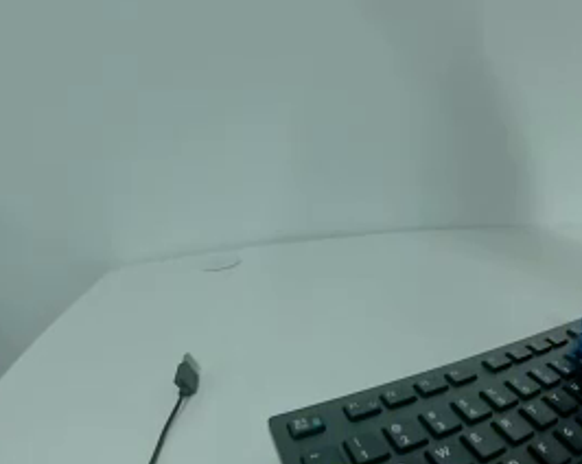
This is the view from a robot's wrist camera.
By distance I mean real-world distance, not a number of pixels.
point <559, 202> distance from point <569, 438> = 72.6 centimeters
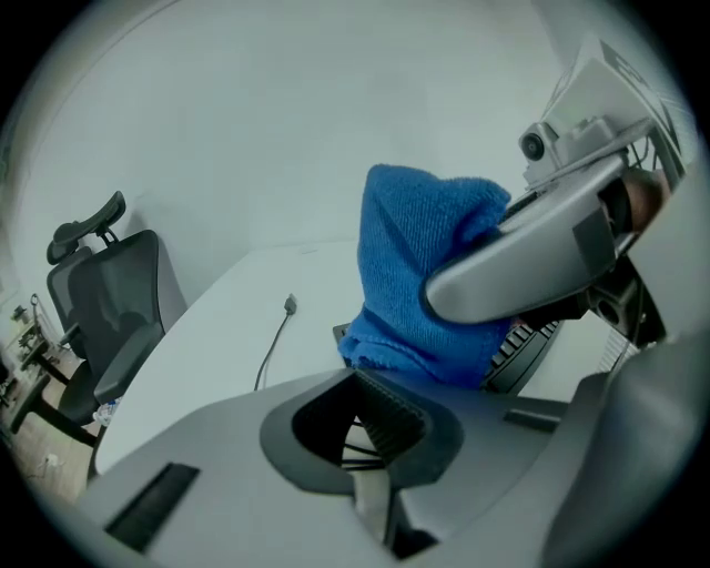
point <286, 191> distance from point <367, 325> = 51.9 centimeters
